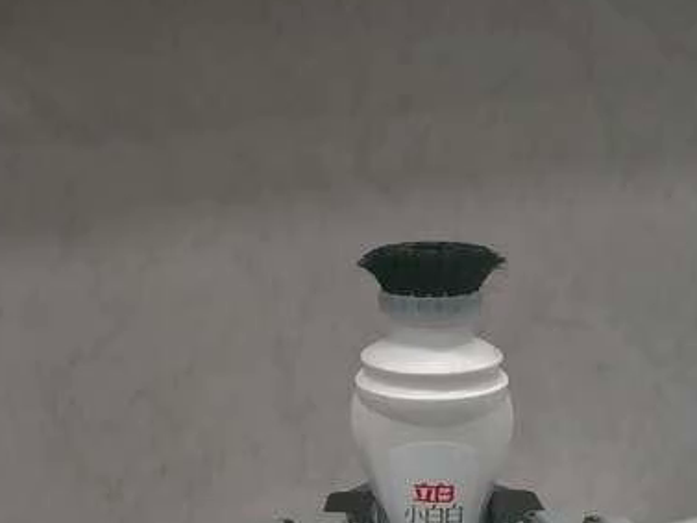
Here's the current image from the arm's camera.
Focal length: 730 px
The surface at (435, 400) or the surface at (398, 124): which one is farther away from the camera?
the surface at (398, 124)
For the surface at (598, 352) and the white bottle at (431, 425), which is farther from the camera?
the surface at (598, 352)
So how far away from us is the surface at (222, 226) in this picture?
41.7 centimetres
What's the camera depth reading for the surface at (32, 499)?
40.2 centimetres
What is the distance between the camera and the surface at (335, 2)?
42.4 centimetres
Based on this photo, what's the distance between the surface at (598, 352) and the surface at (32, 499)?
34.8 centimetres
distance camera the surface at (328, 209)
42.6 centimetres
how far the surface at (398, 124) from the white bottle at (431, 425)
28.5 centimetres
